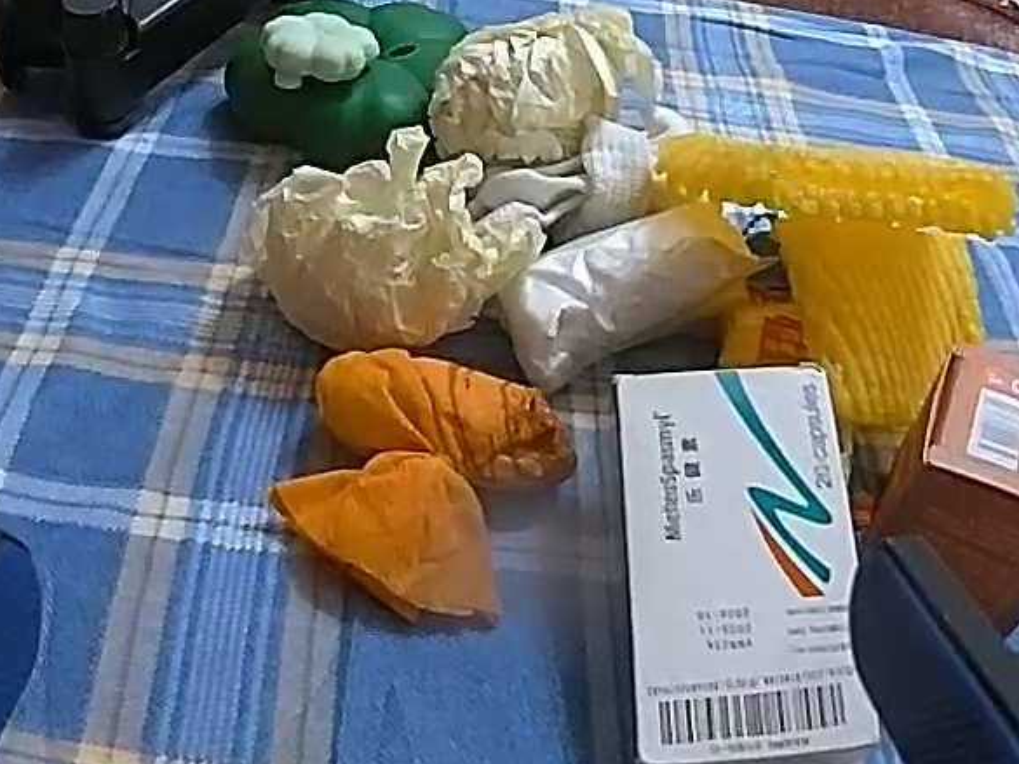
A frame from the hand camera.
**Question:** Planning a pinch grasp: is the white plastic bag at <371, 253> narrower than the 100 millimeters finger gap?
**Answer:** Yep.

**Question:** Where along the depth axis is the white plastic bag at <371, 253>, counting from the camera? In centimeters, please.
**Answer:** 26.2 centimeters.

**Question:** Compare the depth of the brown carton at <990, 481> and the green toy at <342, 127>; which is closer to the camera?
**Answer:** The brown carton.

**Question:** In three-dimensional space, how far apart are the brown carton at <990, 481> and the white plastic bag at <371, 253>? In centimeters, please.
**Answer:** 15.4 centimeters.

